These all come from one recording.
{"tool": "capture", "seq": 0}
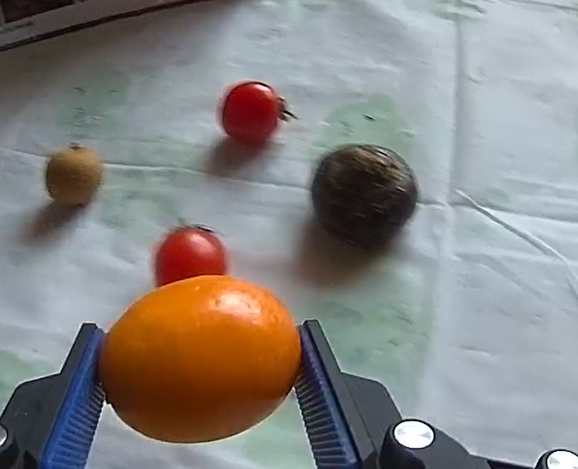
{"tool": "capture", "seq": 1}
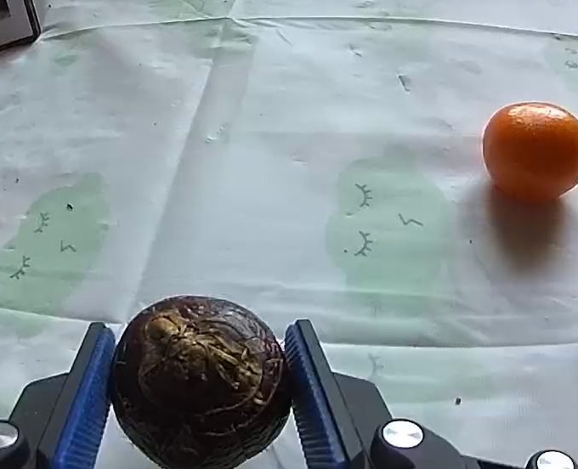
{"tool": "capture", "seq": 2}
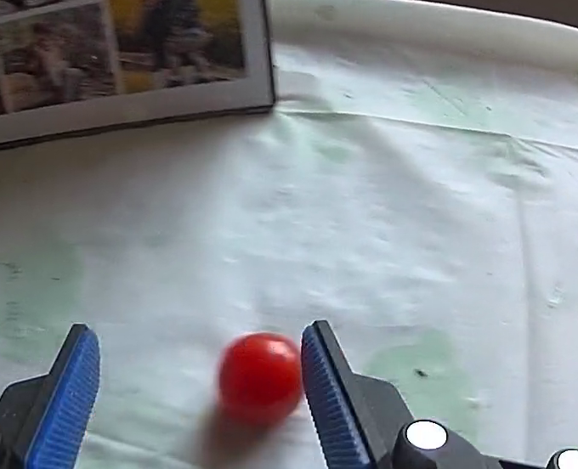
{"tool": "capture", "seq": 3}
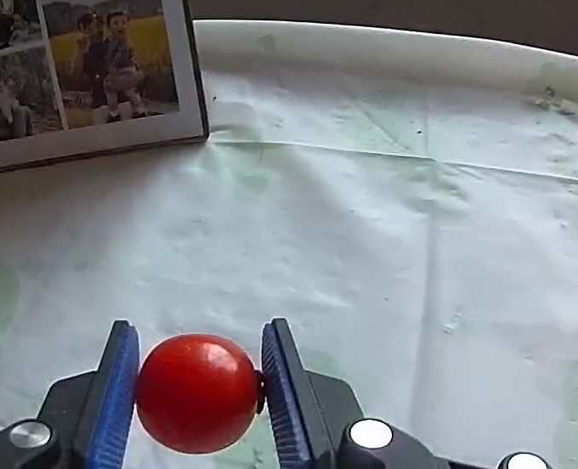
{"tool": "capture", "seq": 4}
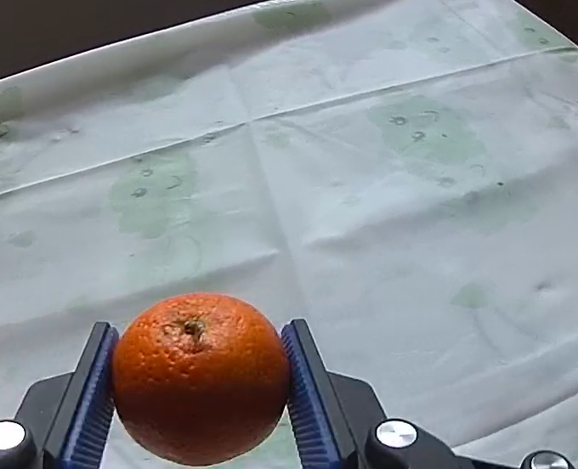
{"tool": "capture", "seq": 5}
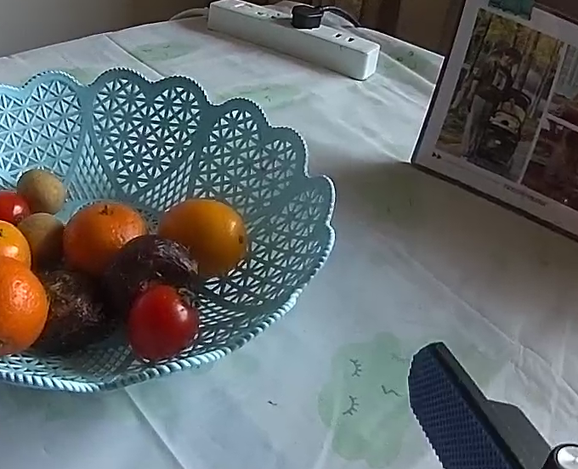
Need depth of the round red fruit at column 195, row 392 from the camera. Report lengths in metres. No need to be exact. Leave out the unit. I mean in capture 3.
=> 0.11
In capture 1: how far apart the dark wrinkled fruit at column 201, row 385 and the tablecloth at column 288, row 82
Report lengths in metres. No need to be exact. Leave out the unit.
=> 0.17
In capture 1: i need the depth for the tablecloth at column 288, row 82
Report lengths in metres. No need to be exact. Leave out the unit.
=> 0.23
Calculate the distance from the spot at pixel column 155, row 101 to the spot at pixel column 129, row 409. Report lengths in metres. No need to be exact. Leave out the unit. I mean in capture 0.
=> 0.20
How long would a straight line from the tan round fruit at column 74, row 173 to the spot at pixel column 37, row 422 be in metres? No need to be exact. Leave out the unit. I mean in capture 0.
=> 0.16
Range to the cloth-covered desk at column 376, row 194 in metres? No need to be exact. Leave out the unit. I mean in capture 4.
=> 0.22
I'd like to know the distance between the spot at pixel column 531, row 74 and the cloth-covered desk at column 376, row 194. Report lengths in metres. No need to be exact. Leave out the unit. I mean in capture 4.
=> 0.13
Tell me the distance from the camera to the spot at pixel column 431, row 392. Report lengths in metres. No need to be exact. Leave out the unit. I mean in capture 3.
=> 0.18
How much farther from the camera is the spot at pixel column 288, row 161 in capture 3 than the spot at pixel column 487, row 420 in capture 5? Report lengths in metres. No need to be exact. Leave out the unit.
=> 0.19
